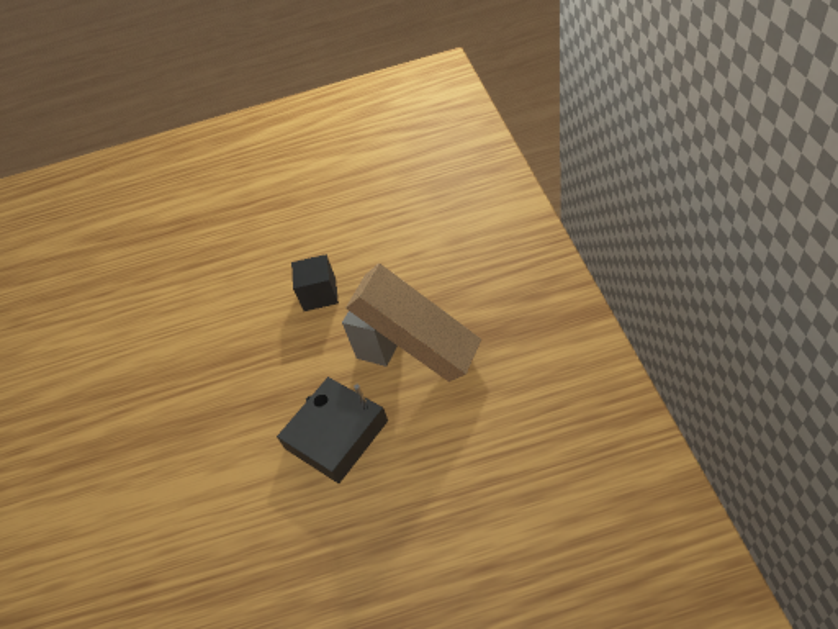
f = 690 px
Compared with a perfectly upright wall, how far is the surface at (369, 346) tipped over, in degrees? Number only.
0
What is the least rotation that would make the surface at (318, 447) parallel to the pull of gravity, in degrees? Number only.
90
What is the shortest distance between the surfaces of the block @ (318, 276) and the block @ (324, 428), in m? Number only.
0.12
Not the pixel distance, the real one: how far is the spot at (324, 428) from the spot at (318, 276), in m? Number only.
0.19
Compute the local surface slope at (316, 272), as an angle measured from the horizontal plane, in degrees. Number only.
1
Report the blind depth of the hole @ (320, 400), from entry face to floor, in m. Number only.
0.02
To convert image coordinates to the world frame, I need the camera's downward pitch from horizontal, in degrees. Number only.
50
